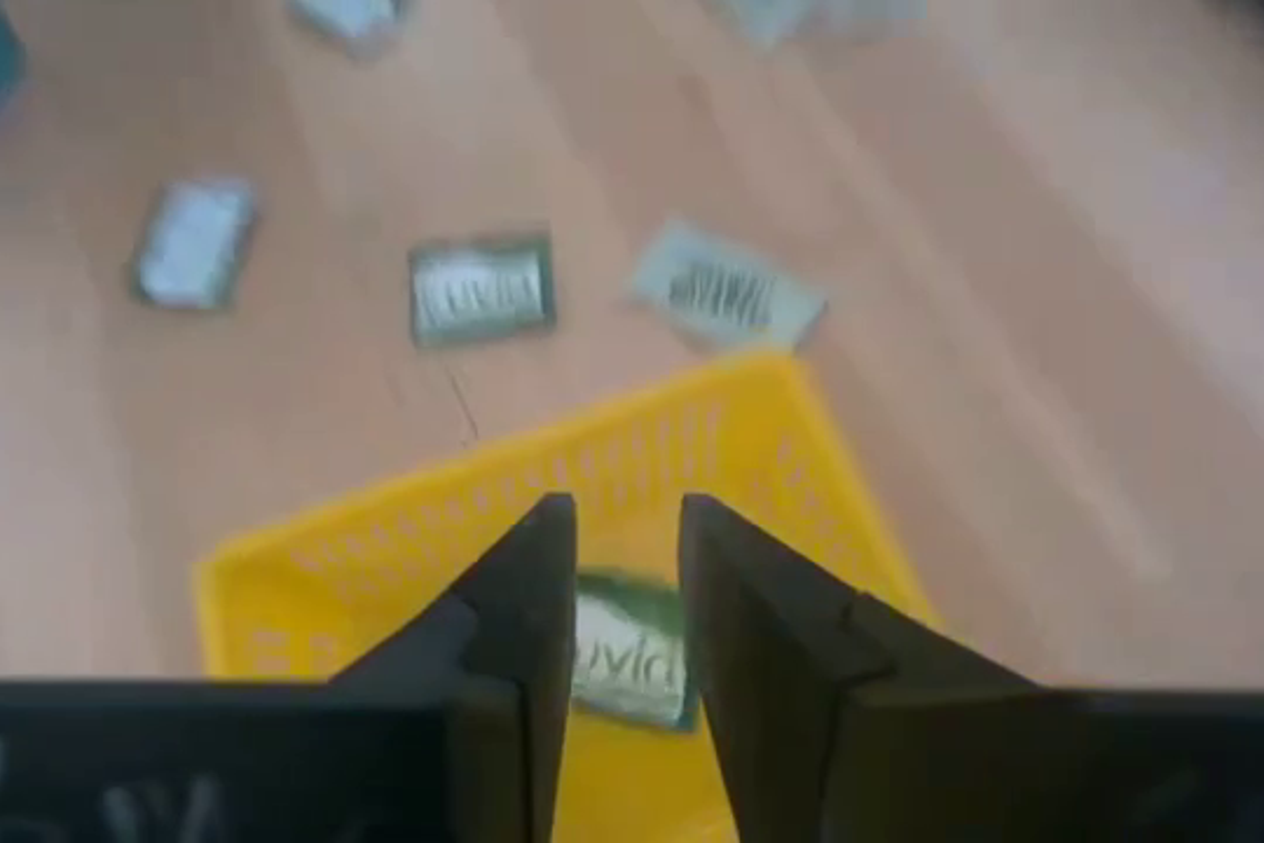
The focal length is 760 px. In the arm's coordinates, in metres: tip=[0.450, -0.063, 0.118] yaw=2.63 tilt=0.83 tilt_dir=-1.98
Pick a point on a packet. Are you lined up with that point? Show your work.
Packet: pixel (619, 656)
Going straight down, the gripper lands at: (635, 660)
Offset right in the picture ≈ -0.004 m
Offset up in the picture ≈ 0.000 m
Picture right, in the arm's axes = (cos(yaw), sin(yaw)) = (cos(2.63), sin(2.63)) = (-0.872, 0.490)
Picture up, in the arm's axes = (-sin(yaw), cos(yaw)) = (-0.490, -0.872)
Move = offset right × picture right + offset up × picture up = -0.004 × (-0.872, 0.490) + 0.000 × (-0.490, -0.872) = (0.003, -0.002) m
Goal = tip + move = (0.450, -0.063) + (0.003, -0.002) = (0.453, -0.065) m
Length of the move = √(0.003² + (-0.002)²) = 0.004 m
Lined up (within 0.02 m)? 0.004 < 0.02, so yes
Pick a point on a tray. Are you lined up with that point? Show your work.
Tray: pixel (319, 581)
Going straight down, the gripper lands at: (635, 660)
Offset right in the picture ≈ -0.082 m
Offset up in the picture ≈ 0.017 m
Picture right, in the arm's axes = (cos(yaw), sin(yaw)) = (cos(2.63), sin(2.63)) = (-0.872, 0.490)
Picture up, in the arm's axes = (-sin(yaw), cos(yaw)) = (-0.490, -0.872)
Move = offset right × picture right + offset up × picture up = -0.082 × (-0.872, 0.490) + 0.017 × (-0.490, -0.872) = (0.063, -0.055) m
Goal = tip + move = (0.450, -0.063) + (0.063, -0.055) = (0.513, -0.118) m
Length of the move = √(0.063² + (-0.055)²) = 0.084 m
Lined up (within 0.02 m)? 0.084 ≥ 0.02, so no
